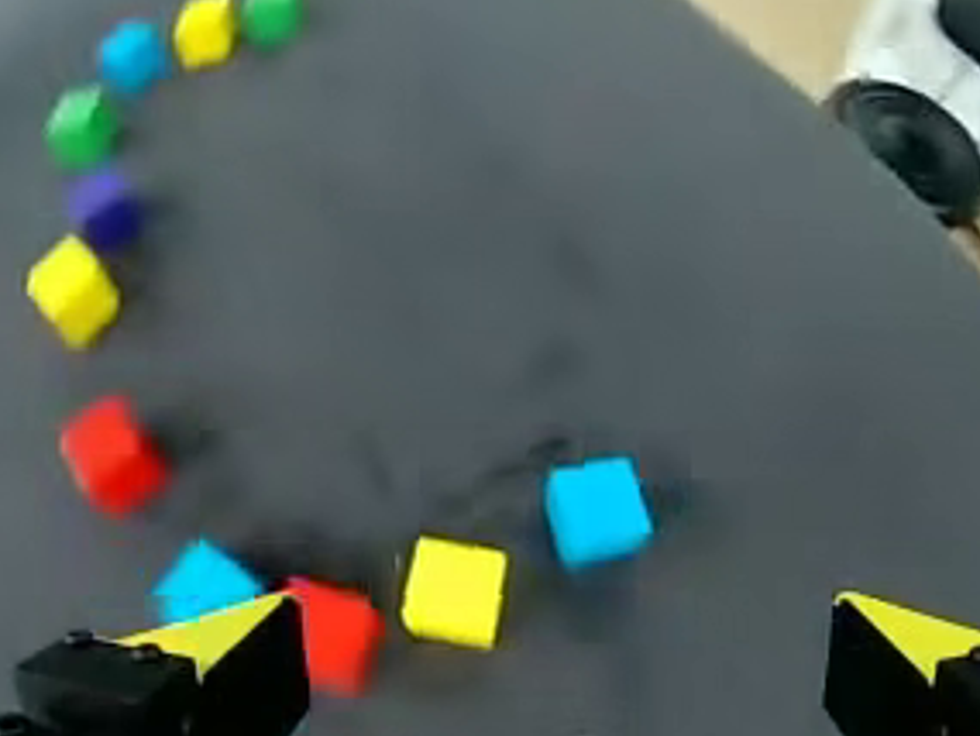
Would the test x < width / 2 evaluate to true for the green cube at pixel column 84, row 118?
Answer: yes
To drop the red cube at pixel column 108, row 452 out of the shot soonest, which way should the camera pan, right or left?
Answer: right
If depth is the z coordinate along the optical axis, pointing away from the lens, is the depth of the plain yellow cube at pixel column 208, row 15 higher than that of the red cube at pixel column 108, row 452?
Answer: yes
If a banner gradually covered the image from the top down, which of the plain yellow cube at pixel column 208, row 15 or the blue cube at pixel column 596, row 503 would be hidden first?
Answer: the plain yellow cube
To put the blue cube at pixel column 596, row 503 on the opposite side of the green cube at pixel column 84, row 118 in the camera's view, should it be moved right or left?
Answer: left
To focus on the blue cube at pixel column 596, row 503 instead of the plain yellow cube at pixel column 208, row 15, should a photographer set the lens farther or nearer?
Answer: nearer
